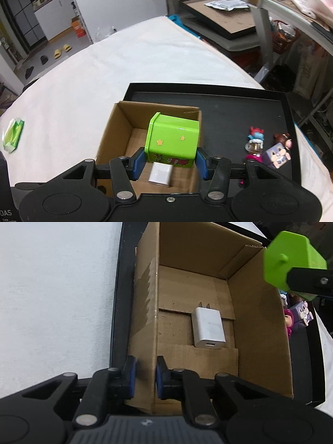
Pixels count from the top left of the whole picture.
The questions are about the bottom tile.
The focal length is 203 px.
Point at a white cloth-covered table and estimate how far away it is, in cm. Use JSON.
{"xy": [25, 253], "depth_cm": 24.1}
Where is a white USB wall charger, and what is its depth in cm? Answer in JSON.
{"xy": [208, 332], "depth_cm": 22.9}
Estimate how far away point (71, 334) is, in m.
0.217
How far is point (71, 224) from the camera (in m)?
0.281
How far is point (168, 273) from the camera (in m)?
0.273
